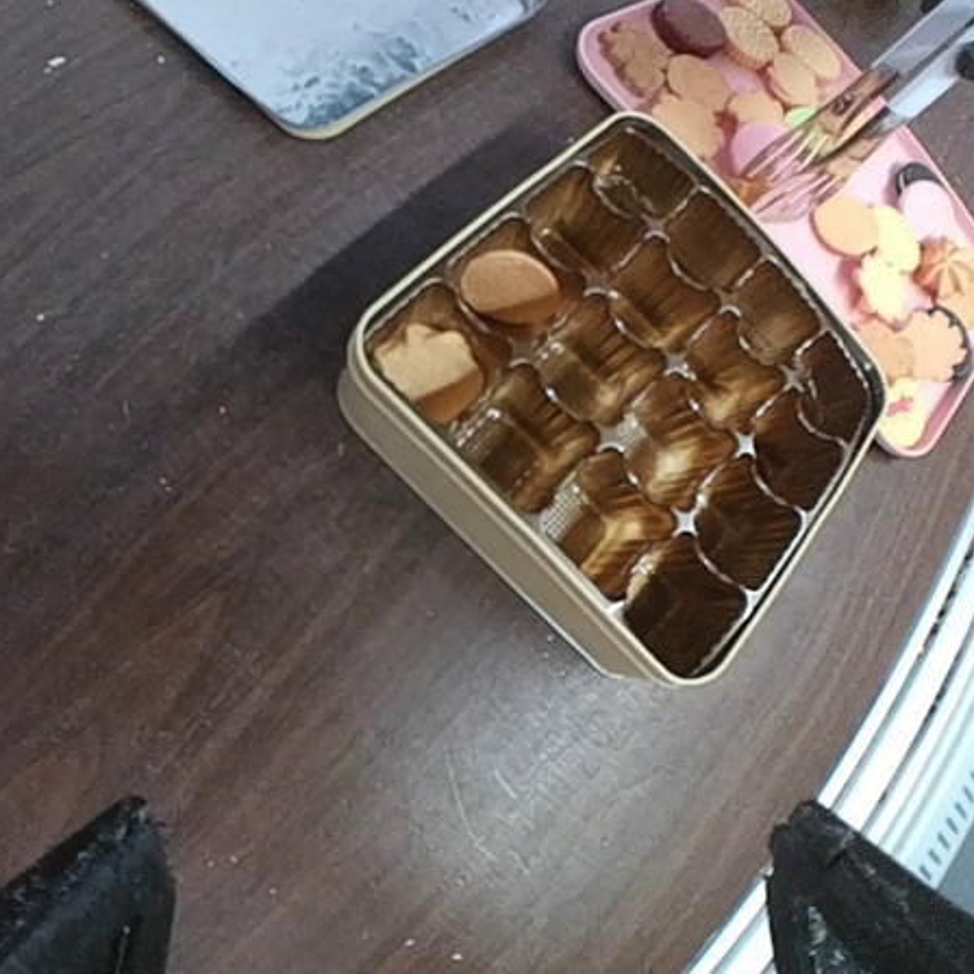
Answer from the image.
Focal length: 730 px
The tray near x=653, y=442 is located 234 mm from the end effector's fingertips.
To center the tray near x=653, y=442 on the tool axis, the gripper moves 77 mm right and 25 mm down.
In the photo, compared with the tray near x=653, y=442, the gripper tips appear lower.
